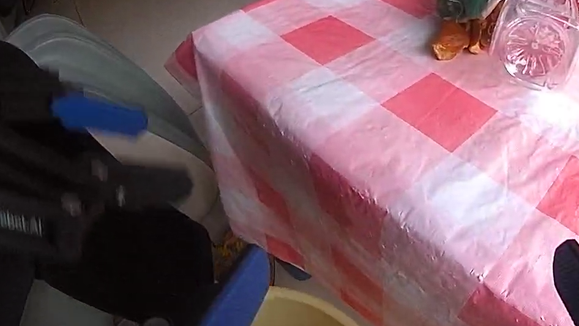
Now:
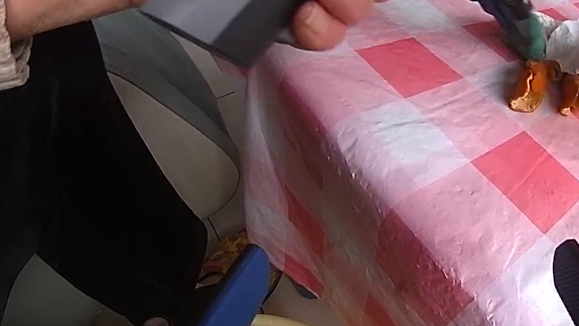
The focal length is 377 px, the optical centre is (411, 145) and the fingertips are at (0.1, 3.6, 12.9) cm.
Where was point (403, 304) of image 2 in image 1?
[350, 240]
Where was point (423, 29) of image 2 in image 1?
[341, 6]
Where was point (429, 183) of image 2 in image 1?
[344, 125]
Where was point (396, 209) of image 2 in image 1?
[316, 151]
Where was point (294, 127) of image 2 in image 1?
[239, 111]
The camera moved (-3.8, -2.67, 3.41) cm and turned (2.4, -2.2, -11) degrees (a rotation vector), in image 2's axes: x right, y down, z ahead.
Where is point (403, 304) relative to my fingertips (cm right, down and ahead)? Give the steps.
In image 1: (350, 240)
Lens distortion: too large to triangulate
Depth ≈ 20.3 cm
Right of the camera ≈ -0.5 cm
Down from the camera ≈ 9.1 cm
From the fingertips = (right, down, depth) − fingertips = (-0.5, 9.1, 20.3) − (0.1, 3.6, 12.9) = (-0.6, 5.5, 7.4) cm
Between the fingers? no
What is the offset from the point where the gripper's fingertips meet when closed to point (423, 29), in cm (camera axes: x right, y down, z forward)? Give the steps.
In image 1: (341, 6)
Lens distortion: too large to triangulate
Depth ≈ 29.3 cm
Right of the camera ≈ 1.0 cm
Down from the camera ≈ -9.3 cm
From the fingertips = (right, down, depth) − fingertips = (1.0, -9.3, 29.3) − (0.1, 3.6, 12.9) = (0.9, -12.9, 16.4) cm
Between the fingers? no
